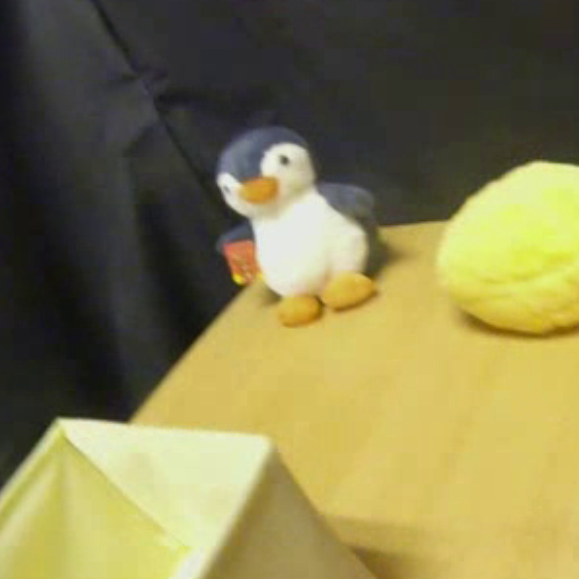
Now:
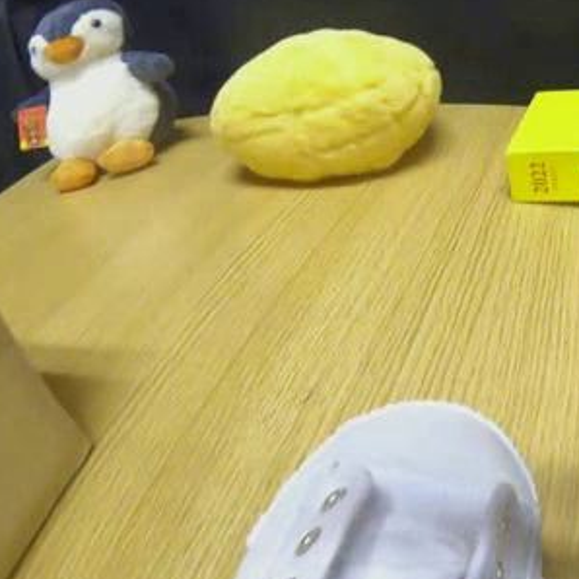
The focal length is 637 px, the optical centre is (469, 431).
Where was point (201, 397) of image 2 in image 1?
[502, 573]
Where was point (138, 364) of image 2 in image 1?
[440, 542]
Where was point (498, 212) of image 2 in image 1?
out of view
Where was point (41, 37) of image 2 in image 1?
[231, 177]
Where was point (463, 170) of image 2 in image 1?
out of view
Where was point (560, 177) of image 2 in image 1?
out of view
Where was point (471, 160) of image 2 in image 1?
out of view
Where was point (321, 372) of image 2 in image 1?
out of view
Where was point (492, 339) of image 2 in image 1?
out of view
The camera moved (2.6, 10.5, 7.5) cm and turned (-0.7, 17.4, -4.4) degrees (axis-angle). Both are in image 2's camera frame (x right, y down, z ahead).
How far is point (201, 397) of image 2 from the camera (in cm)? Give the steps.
Match in image 1: (502, 573)
Lens distortion: too large to triangulate
Depth by eye ≈ 27.5 cm
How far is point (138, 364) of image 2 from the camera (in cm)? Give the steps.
Match in image 1: (440, 542)
Lens distortion: too large to triangulate
Depth by eye ≈ 29.4 cm
